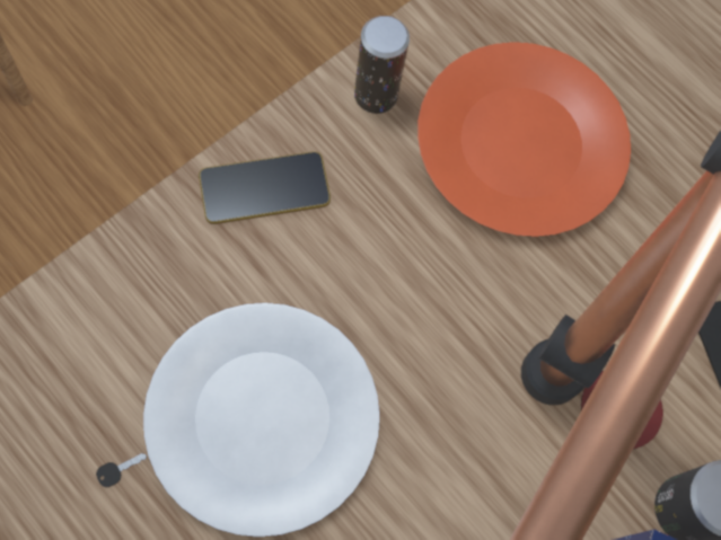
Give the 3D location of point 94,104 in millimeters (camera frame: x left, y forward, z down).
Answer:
(531, 1979, -331)

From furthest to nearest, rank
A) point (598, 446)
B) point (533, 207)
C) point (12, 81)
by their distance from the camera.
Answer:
point (12, 81), point (533, 207), point (598, 446)

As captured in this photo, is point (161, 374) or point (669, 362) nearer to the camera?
point (669, 362)

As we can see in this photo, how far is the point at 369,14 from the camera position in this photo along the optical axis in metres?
2.09

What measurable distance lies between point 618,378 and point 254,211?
586 mm

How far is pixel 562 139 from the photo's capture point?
118.8 cm

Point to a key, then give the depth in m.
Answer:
[114,471], 1.026 m

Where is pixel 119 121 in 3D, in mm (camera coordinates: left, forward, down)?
(480, 1970, -296)

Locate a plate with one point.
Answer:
(261, 419)

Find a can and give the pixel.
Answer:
(380, 63)

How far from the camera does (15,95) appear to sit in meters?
1.93

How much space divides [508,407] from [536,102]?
0.38 meters

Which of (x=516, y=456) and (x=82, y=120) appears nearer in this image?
(x=516, y=456)

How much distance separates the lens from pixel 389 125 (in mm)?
1184

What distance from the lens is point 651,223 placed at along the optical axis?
3.819 ft

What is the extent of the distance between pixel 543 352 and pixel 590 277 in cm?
18.7

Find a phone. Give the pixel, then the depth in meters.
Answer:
[264, 187], 1.137 meters

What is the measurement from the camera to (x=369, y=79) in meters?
1.11

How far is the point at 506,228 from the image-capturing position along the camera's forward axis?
3.704ft

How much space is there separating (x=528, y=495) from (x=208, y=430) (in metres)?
0.35

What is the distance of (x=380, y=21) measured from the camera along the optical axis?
1.07 m
